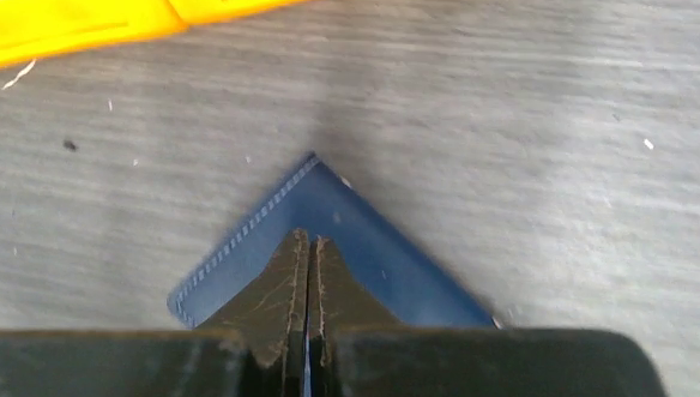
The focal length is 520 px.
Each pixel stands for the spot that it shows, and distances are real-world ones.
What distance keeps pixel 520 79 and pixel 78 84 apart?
0.548 feet

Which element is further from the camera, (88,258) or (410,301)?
(88,258)

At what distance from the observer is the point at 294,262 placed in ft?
0.384

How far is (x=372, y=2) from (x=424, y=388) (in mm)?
162

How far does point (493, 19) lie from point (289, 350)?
0.139 metres

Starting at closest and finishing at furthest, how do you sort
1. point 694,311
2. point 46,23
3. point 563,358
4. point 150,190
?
1. point 563,358
2. point 46,23
3. point 694,311
4. point 150,190

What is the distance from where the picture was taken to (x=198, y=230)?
20.5 cm

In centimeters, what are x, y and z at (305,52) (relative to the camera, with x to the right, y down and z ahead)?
(-1.6, -5.2, 18.2)

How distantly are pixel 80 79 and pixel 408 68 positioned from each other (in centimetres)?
12.9

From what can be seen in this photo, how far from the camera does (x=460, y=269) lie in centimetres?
19.1

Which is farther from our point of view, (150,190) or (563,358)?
(150,190)

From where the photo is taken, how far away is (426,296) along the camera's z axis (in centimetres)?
17.2

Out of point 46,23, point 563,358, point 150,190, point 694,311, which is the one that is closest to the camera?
point 563,358

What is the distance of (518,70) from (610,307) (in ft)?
0.290

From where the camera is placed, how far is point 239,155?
0.195 metres

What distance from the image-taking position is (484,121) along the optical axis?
0.178 metres

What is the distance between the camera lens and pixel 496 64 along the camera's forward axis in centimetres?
17.3

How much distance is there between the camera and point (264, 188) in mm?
197

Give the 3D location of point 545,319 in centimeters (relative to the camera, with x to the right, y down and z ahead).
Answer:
(7.0, 4.3, 19.1)

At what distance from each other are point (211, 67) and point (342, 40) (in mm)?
50

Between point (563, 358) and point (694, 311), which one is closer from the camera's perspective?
point (563, 358)

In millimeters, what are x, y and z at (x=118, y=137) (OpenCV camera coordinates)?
(-93, -25, 202)

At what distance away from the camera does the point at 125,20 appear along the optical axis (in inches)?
6.10
